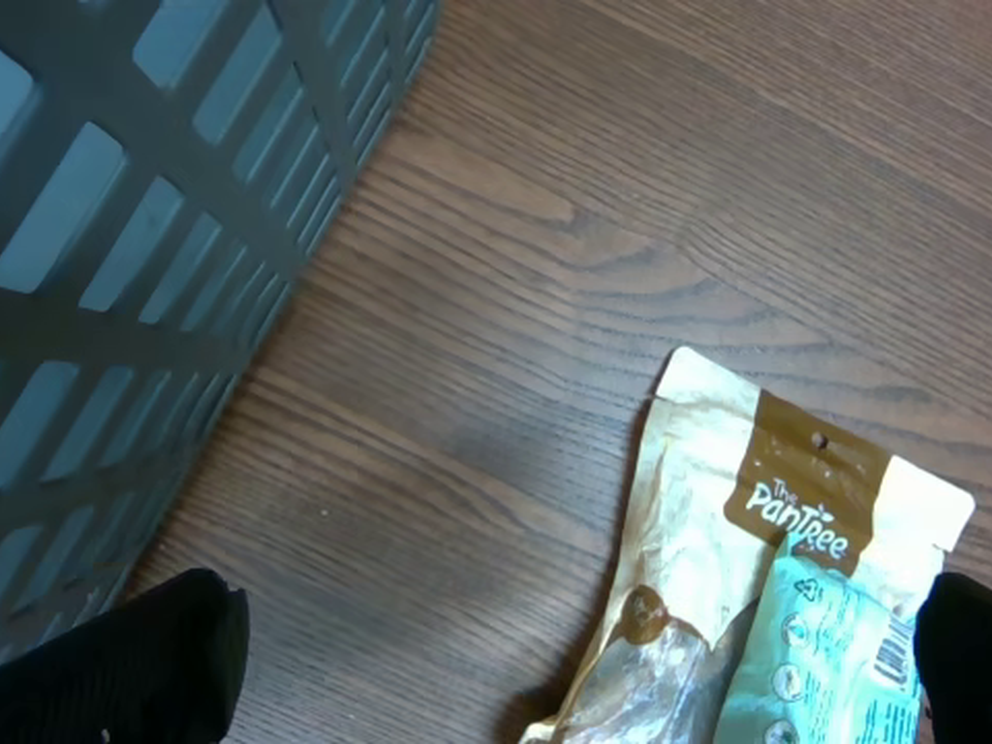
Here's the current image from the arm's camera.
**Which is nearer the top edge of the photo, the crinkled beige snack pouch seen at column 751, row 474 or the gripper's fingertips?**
the crinkled beige snack pouch seen at column 751, row 474

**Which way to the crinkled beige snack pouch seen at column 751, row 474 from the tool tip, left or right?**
right

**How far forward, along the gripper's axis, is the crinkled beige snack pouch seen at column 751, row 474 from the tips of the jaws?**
16 centimeters

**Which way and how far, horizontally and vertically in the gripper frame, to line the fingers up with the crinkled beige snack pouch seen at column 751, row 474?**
right 8 centimeters, down 9 centimeters

